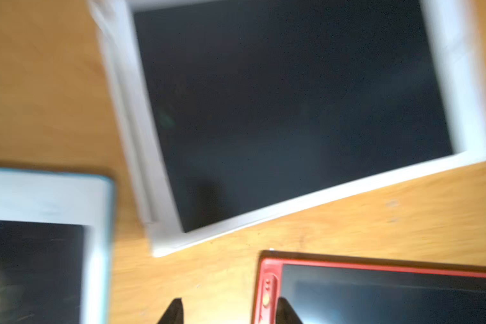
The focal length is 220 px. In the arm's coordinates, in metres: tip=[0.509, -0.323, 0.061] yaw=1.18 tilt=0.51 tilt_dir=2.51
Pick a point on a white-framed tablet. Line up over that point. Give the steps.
White-framed tablet: at (11, 231)
Going straight down, the gripper lands at: (214, 270)
Offset right in the picture ~ -0.120 m
Offset up in the picture ~ 0.027 m
Picture right, in the arm's axes = (cos(yaw), sin(yaw)) = (cos(1.18), sin(1.18)) = (0.381, 0.925)
Picture up, in the arm's axes = (-sin(yaw), cos(yaw)) = (-0.925, 0.381)
Move = offset right * picture right + offset up * picture up = -0.120 * (0.381, 0.925) + 0.027 * (-0.925, 0.381) = (-0.071, -0.101) m
Target = tip + move = (0.509, -0.323) + (-0.071, -0.101) = (0.438, -0.424) m
Distance to move = sqrt((-0.071)**2 + (-0.101)**2) = 0.123 m
Lined up already (within 0.02 m)? 0.123 >= 0.02, so no
